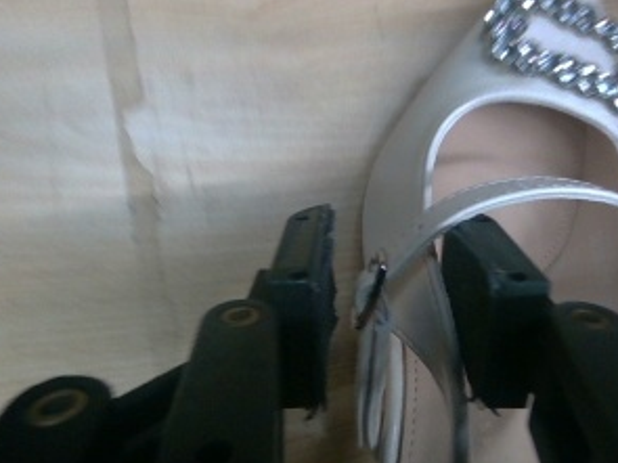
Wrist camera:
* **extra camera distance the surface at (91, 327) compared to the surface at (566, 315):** 74 millimeters
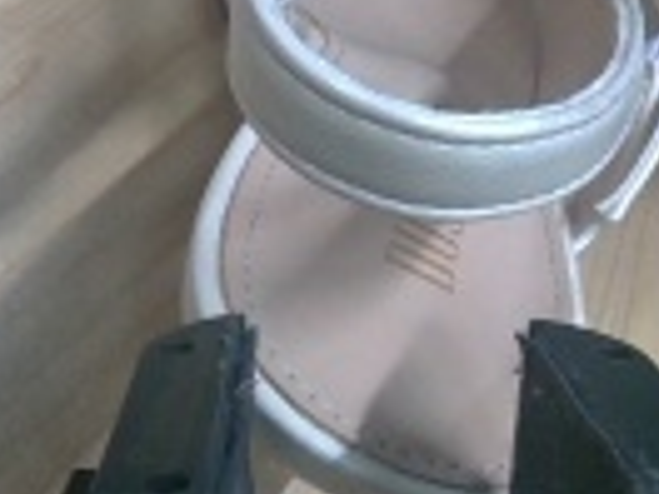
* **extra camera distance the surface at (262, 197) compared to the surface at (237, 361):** 35 millimeters
